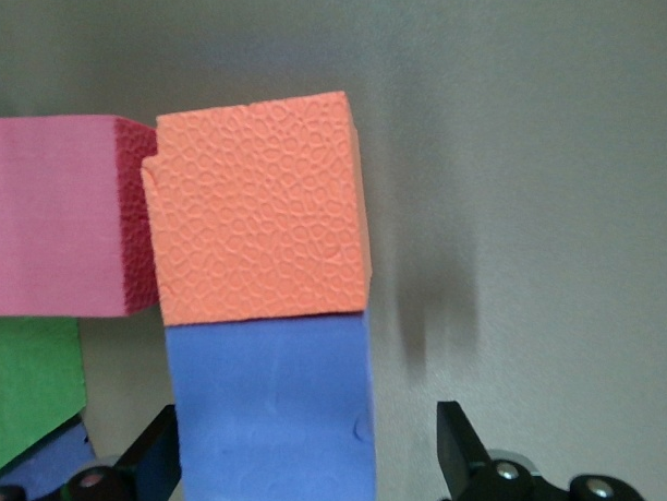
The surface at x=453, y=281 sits 173 millimetres from the camera.
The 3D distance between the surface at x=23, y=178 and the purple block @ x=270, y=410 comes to 99 millimetres.
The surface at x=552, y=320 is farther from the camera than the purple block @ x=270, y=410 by 49 millimetres.
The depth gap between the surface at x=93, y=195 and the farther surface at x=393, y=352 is 55 millimetres.
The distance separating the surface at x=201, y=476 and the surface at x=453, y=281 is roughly 115 millimetres.
